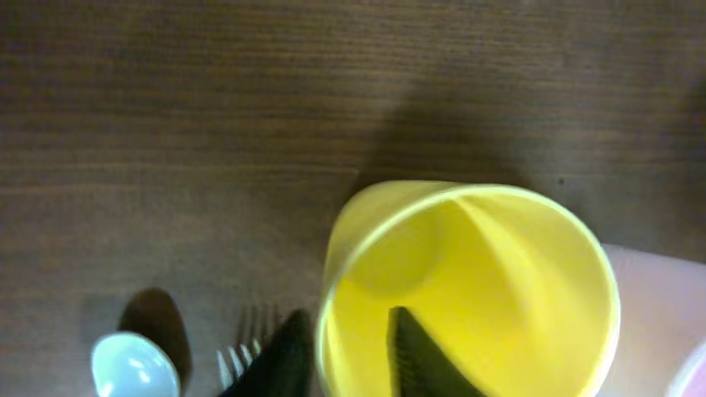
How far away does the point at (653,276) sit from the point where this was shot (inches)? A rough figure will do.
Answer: 5
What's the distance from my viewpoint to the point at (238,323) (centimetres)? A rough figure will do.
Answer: 17
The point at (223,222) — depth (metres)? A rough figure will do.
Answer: 0.16
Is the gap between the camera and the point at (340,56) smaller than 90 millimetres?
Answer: no
